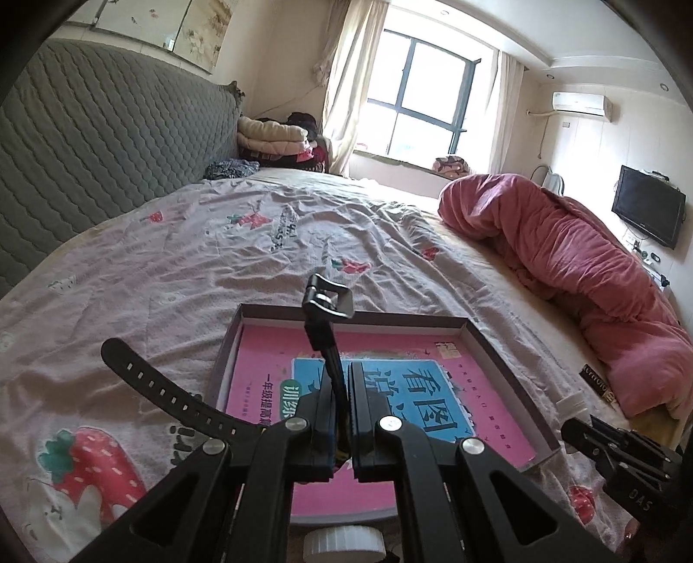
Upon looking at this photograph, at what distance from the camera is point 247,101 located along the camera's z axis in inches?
75.32

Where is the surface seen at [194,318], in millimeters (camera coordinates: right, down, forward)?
(-178, 18, 278)

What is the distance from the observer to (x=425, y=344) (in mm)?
325

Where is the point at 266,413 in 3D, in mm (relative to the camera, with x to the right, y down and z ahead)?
(-66, 93, 203)

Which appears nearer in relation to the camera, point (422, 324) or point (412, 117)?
point (422, 324)

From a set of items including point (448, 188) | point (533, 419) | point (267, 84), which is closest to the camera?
point (533, 419)

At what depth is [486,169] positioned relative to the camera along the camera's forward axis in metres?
2.62

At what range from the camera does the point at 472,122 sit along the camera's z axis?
268.4 cm

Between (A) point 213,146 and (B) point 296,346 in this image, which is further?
(A) point 213,146

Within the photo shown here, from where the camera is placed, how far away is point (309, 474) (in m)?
0.06

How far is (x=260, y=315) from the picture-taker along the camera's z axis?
0.29m

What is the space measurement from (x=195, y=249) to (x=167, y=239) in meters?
0.08

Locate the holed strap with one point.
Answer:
[160, 390]

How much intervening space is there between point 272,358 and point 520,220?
82.0cm

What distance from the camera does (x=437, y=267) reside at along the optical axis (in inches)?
22.63

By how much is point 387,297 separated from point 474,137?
3594mm

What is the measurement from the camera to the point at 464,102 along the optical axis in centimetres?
257.7

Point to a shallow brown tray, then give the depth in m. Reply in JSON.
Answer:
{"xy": [477, 334], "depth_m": 0.323}

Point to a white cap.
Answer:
(344, 544)

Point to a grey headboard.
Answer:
(108, 152)

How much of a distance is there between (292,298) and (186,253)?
0.21 metres
